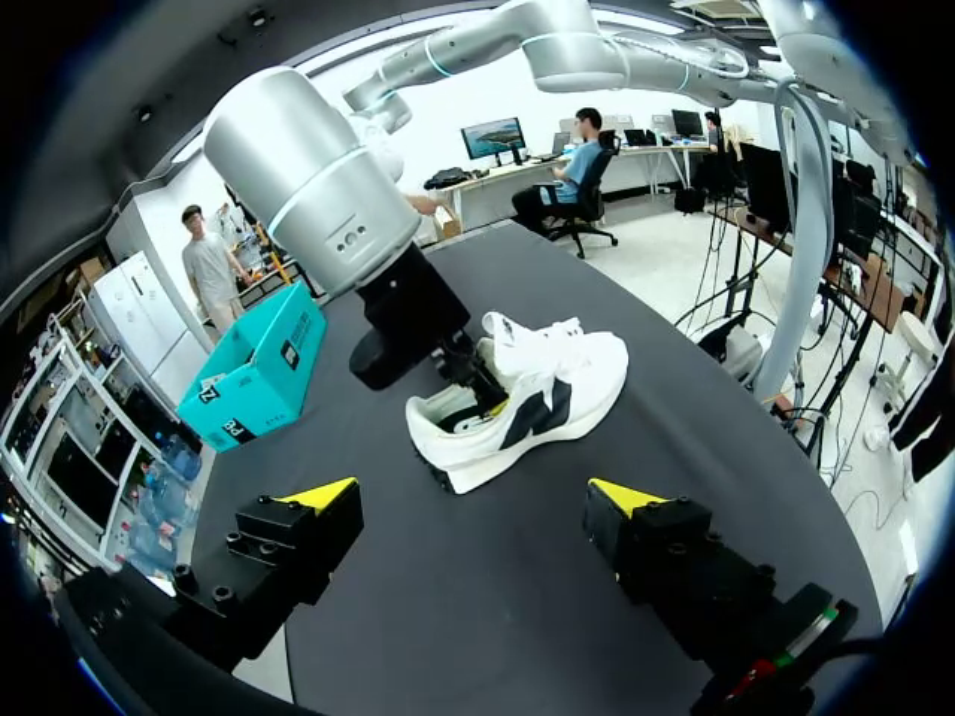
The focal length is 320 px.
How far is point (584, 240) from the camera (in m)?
2.570
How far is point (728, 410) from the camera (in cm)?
30.0
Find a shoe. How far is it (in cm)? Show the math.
Location: (561, 373)
Opposite edges: (441, 480), (580, 328)
Apparent size = sqrt((580 - 441)^2 + (480 - 328)^2) = 206 px
Physical size ≈ 23.9 cm
Depth = focal length * physical size / apparent size = 320 * 23.9 / 206 = 37.1 cm
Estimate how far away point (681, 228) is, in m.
2.333
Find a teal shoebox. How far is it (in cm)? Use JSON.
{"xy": [249, 387], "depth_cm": 47.6}
